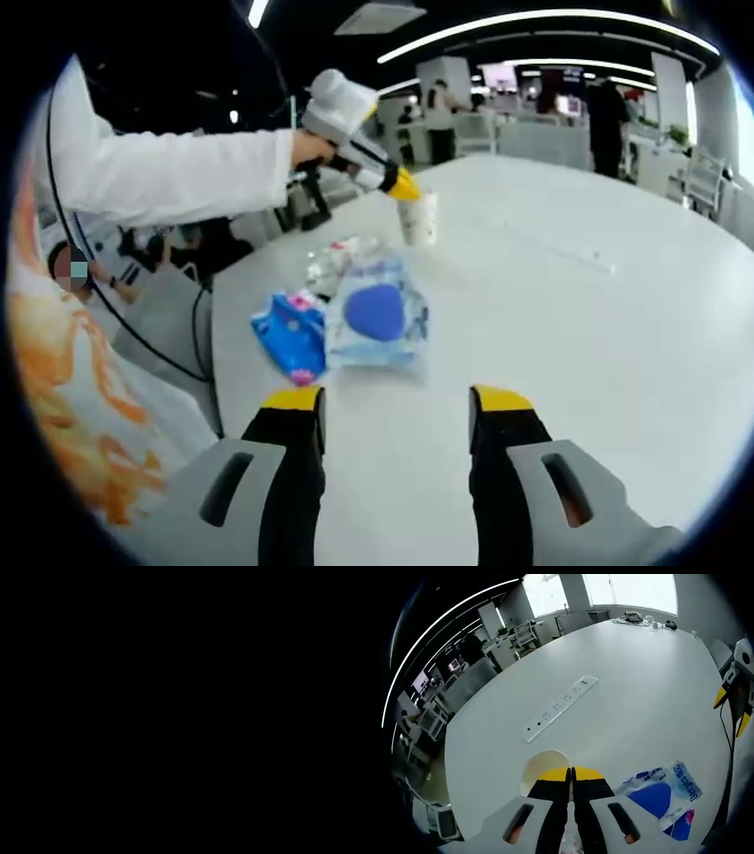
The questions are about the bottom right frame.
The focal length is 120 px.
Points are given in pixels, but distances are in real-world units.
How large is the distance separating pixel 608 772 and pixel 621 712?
6.03 inches

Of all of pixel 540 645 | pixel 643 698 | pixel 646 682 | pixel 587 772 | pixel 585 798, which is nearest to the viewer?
pixel 585 798

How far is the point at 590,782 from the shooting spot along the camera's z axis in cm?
8.1

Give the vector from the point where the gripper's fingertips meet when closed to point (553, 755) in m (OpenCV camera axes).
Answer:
(-0.017, -0.002, 0.011)

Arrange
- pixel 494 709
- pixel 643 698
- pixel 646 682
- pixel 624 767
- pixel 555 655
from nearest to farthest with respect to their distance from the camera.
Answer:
pixel 624 767, pixel 643 698, pixel 646 682, pixel 494 709, pixel 555 655

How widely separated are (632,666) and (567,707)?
297mm

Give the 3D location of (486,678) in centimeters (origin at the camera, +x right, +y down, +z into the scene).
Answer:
(-60.0, -24.0, 69.9)

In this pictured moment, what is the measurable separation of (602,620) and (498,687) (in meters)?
2.09

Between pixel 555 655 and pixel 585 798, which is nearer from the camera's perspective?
pixel 585 798

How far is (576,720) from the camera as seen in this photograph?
1.009 ft

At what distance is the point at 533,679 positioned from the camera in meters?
0.49

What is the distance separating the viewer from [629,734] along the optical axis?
250 millimetres

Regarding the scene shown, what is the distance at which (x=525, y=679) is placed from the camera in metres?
0.51

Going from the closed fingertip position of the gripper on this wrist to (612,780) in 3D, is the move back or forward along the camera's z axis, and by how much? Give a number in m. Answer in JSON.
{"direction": "forward", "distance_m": 0.075}

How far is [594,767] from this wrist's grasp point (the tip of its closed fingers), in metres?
0.13

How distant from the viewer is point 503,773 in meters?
0.25

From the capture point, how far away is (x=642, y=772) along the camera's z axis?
191mm

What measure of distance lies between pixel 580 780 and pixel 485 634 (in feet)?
19.60

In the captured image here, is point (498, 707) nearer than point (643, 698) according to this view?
No

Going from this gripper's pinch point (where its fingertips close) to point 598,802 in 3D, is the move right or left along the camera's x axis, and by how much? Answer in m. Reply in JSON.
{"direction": "right", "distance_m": 0.019}

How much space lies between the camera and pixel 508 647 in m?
2.31

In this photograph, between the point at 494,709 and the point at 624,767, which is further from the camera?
the point at 494,709

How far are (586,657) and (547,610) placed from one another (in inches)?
139.83

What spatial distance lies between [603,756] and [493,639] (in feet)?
17.38

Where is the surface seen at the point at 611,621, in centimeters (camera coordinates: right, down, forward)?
(44.3, -99.3, 102.1)

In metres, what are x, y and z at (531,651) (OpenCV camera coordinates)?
(-1.054, -1.647, 2.904)

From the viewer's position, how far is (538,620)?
3.17 m
